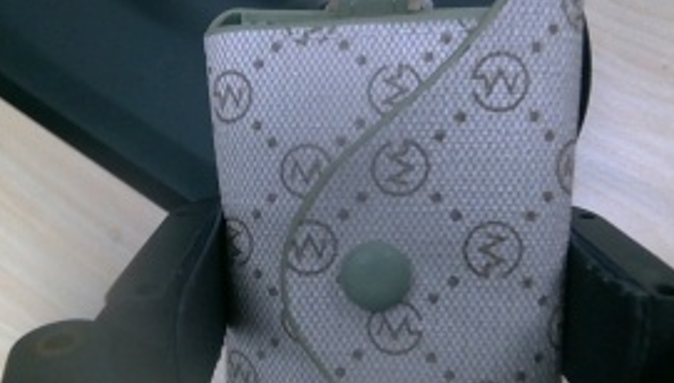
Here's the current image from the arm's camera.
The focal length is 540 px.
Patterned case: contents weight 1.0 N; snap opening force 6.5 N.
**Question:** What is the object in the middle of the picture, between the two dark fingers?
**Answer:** A small patterned case or wallet

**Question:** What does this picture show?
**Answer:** A grey patterned case or wallet with a green snap button sits between two dark gripper fingers, above a dark object and a pale wood-look surface.

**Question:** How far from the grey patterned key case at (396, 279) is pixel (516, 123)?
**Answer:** 28 millimeters.

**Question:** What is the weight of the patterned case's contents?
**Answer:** 1.0 N

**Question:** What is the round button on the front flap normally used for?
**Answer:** It is used to fasten the flap closed.

